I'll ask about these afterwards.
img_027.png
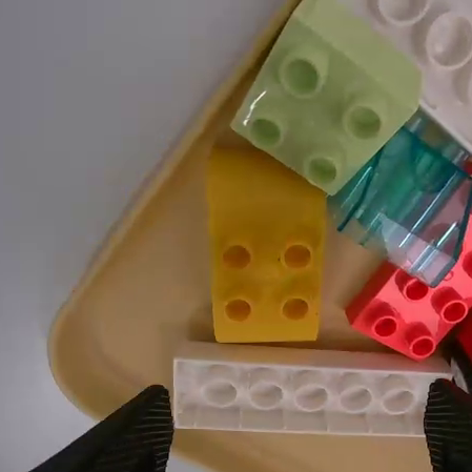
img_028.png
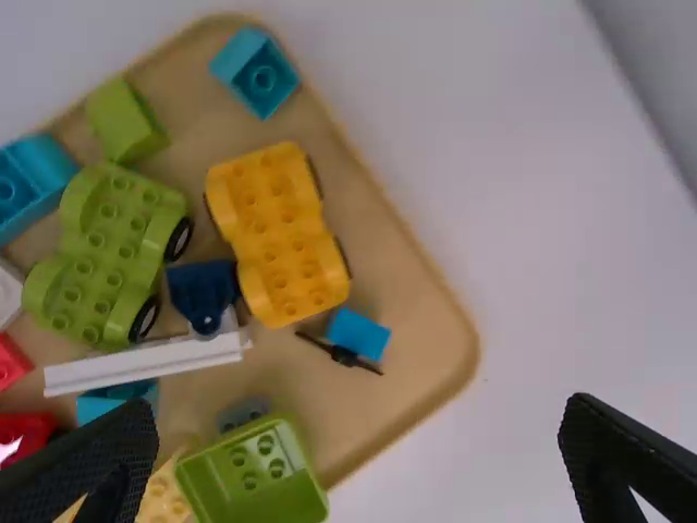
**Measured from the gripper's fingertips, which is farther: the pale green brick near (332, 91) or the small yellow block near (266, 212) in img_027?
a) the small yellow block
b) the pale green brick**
b) the pale green brick

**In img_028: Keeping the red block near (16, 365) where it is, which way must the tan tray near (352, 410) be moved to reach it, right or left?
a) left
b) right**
a) left

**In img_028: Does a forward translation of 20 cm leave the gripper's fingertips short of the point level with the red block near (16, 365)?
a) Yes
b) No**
b) No

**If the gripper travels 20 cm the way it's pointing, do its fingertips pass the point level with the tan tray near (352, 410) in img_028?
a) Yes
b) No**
a) Yes

